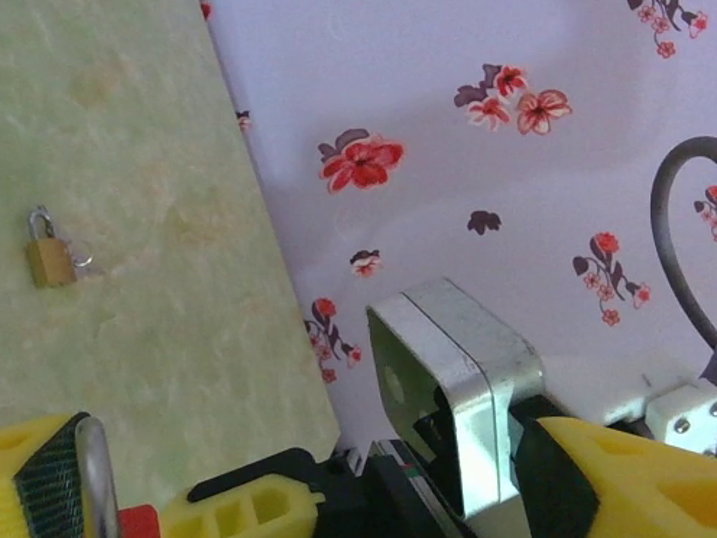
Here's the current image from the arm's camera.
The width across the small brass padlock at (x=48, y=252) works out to 0.9in.
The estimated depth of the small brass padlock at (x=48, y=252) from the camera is 11.7in.
